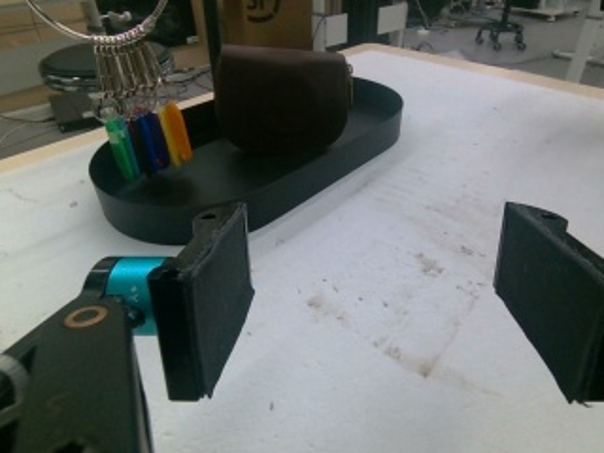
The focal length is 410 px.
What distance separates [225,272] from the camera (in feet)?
0.30

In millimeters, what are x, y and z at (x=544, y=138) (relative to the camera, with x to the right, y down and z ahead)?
(241, -88, 386)

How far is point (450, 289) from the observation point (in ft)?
0.76

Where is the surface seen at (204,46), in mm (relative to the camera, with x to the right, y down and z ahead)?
(-609, -1142, 2648)

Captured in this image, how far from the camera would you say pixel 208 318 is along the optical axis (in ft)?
0.27

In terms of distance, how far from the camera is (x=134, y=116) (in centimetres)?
29.4

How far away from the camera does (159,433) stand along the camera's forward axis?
17.6 centimetres

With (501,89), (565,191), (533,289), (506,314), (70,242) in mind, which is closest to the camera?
(533,289)

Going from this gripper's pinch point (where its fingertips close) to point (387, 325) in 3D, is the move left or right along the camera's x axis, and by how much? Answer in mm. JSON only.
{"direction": "right", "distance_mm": 26}

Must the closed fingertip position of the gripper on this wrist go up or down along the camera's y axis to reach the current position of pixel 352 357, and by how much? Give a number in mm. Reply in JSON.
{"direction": "down", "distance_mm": 57}

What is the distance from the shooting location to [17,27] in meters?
1.55

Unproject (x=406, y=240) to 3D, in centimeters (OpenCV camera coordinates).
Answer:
(7.0, 0.9, 27.0)

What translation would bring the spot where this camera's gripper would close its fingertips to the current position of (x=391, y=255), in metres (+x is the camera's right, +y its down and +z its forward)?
(0.038, 0.011, 0.146)

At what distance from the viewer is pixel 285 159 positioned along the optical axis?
1.198 feet

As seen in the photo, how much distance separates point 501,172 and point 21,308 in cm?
35.0

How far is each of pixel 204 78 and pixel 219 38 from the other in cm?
229.9

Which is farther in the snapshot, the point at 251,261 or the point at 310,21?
the point at 310,21

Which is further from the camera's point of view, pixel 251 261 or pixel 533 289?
pixel 251 261

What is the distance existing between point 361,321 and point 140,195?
201mm

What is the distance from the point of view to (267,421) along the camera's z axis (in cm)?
17.7

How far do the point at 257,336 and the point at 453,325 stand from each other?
0.10 m

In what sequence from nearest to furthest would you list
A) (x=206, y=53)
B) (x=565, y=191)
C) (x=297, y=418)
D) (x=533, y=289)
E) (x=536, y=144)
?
(x=533, y=289) < (x=297, y=418) < (x=565, y=191) < (x=536, y=144) < (x=206, y=53)

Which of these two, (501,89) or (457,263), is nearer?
(457,263)

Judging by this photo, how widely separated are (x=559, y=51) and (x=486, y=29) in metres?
0.59

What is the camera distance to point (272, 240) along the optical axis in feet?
0.90

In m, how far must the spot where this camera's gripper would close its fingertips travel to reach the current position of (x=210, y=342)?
0.05

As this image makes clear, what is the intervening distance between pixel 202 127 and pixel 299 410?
291 mm
